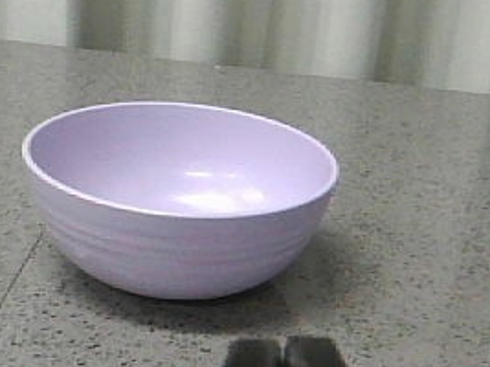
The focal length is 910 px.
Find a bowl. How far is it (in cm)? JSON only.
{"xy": [219, 169], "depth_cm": 45.1}
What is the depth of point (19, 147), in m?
0.53
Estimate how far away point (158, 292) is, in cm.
36.0
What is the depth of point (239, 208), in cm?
44.2
